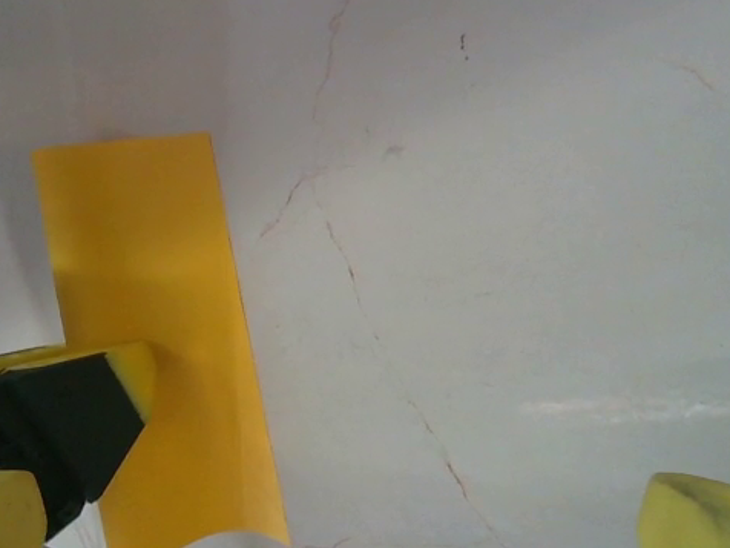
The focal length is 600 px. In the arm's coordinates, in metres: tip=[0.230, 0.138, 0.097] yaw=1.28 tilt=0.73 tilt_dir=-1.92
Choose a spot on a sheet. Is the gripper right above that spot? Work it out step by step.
Sheet: at (152, 287)
Spot straight below the gripper: (569, 315)
Gap right in the image ~ -0.183 m
Gap up in the image ~ -0.044 m (measured parallel to the ground, though from here the point appears above the landing spot)
Image right, in the arm's axes = (cos(yaw), sin(yaw)) = (cos(1.28), sin(1.28)) = (0.287, 0.958)
Image up, in the arm's axes = (-sin(yaw), cos(yaw)) = (-0.958, 0.287)
Move = gap right * image right + gap up * image up = -0.183 * (0.287, 0.958) + (-0.044) * (-0.958, 0.287) = (-0.010, -0.188) m
Target = tip + move = (0.230, 0.138) + (-0.010, -0.188) = (0.220, -0.050) m
Length of the move = sqrt((-0.010)**2 + (-0.188)**2) = 0.188 m
Lined up (within 0.02 m)? 0.188 >= 0.02, so no
